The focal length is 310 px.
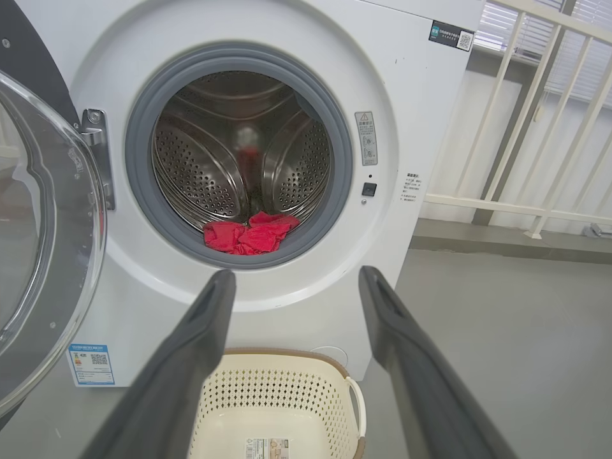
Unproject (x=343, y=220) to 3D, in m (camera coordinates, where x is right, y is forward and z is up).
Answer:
(0.067, 0.545, 0.014)

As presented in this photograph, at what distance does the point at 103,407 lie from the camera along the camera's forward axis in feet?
1.91

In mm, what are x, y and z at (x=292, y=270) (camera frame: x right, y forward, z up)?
(-24, 568, -77)

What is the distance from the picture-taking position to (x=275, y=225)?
591 mm

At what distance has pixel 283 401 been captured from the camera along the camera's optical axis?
62.6 cm

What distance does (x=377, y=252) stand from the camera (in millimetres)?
559

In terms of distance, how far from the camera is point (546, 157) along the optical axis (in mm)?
1628

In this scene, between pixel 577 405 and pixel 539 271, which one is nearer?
pixel 577 405

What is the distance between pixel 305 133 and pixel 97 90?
19.18 inches

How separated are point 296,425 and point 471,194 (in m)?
1.57

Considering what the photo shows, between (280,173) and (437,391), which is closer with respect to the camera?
(437,391)

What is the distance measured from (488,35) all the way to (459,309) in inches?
46.38

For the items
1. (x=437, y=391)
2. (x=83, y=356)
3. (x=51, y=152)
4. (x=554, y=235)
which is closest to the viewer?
(x=437, y=391)

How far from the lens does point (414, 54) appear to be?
43.7cm

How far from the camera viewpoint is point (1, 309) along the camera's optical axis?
0.984 ft

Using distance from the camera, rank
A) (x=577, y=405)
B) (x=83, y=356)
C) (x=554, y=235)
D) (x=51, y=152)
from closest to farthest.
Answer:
(x=51, y=152) → (x=83, y=356) → (x=577, y=405) → (x=554, y=235)

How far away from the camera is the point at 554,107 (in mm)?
1522

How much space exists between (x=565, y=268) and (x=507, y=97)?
3.045 ft

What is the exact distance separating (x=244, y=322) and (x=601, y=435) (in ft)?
2.88

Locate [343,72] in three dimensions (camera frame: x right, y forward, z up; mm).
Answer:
(54, 449, 222)

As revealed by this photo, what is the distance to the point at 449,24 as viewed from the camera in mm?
428

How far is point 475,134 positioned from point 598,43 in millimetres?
613

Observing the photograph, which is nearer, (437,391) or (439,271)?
(437,391)
